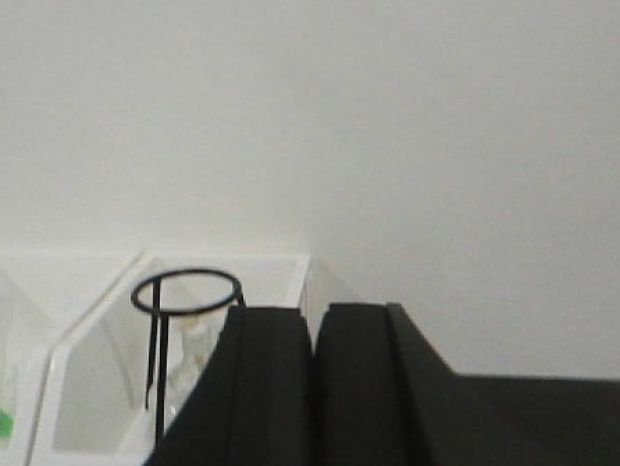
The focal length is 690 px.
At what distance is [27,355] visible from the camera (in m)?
0.68

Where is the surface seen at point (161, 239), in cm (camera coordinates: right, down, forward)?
(-14.4, 0.7, 67.6)

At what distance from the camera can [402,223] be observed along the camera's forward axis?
64.1 centimetres

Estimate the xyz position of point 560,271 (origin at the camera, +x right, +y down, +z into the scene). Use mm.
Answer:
(230, 35, 637)

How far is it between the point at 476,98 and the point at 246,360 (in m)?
0.54

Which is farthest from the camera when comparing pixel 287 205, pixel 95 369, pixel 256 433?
pixel 287 205

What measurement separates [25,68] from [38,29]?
0.128ft

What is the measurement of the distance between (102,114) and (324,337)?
1.914 feet

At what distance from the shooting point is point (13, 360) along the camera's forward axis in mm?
663

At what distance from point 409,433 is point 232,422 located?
2.2 centimetres

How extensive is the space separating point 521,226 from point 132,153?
1.209 feet

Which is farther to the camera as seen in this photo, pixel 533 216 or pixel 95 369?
pixel 533 216

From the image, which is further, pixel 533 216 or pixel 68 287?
pixel 68 287

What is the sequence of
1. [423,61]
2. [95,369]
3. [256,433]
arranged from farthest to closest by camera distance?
[423,61], [95,369], [256,433]

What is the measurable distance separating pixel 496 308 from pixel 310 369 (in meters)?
0.59

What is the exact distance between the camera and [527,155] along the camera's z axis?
0.61 m

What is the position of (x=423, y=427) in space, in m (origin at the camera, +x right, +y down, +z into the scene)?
(0.013, 0.022, 0.082)

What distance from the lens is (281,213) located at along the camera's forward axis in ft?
2.14

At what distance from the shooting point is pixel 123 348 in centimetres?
55.4

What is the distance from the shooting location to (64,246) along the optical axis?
690 millimetres

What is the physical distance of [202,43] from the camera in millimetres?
610

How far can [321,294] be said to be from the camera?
67.0 cm

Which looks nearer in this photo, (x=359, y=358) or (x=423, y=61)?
(x=359, y=358)
